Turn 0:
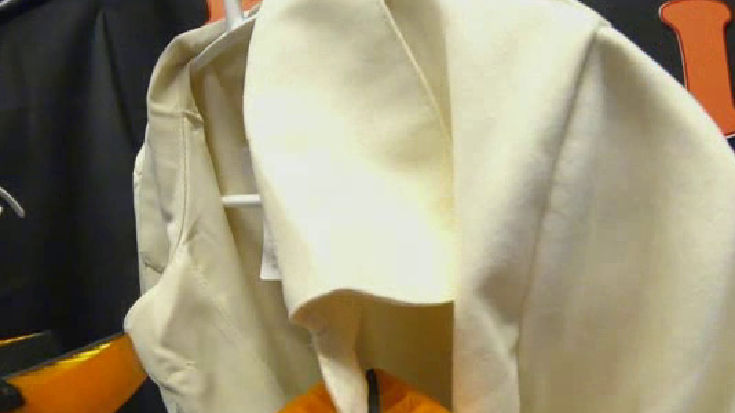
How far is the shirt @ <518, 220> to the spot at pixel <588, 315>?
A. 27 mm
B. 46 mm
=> B
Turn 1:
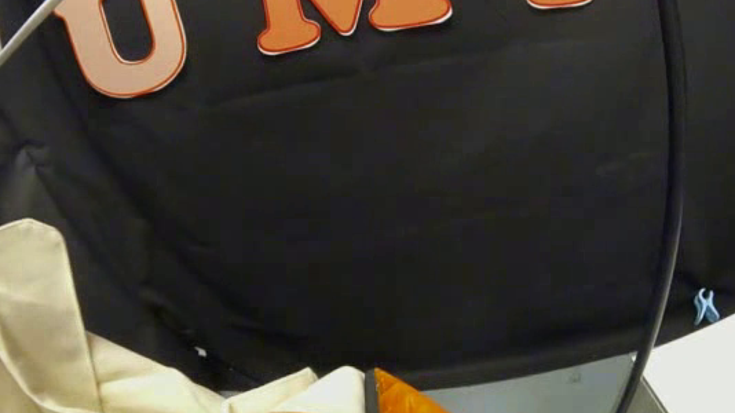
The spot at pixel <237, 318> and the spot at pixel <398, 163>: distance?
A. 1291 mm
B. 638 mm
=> B
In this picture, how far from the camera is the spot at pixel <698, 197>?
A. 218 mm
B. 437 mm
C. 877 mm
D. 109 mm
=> C
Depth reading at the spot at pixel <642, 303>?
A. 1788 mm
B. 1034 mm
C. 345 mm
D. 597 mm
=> B
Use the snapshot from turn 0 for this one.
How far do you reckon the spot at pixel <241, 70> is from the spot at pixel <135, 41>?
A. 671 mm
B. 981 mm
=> B
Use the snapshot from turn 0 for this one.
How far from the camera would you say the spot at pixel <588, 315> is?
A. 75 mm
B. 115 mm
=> B
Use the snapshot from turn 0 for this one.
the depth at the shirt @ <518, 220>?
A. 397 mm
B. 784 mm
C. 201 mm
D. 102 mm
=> D
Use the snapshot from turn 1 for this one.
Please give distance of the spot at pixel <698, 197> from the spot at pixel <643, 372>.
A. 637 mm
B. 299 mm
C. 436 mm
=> A
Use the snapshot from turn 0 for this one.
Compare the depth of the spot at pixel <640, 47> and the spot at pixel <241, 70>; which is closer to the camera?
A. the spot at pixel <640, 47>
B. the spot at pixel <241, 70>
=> B
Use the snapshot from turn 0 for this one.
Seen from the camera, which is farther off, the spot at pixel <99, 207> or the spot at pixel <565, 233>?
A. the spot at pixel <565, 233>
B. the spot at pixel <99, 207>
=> B
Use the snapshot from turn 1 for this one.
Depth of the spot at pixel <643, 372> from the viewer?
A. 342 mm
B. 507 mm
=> B
